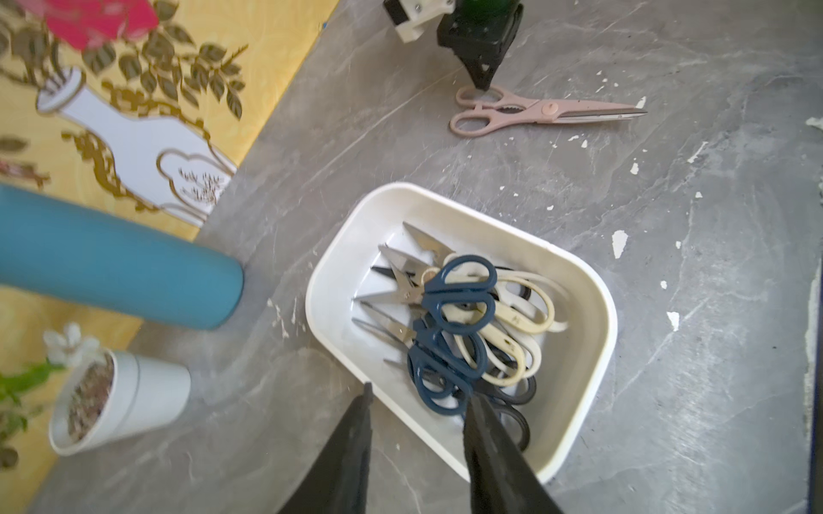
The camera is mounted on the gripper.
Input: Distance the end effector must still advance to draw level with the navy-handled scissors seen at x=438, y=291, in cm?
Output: about 15.8 centimetres
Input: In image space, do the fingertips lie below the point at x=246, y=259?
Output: yes
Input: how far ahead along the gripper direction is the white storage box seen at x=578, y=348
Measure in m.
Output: about 0.106 metres
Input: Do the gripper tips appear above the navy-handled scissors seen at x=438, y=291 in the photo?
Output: no
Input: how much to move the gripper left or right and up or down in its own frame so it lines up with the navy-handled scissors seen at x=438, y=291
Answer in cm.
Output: 2.3 centimetres to the right / 6.5 centimetres down
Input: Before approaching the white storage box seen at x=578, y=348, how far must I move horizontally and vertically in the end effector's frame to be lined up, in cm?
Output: 12.9 centimetres to the right / 7.9 centimetres down
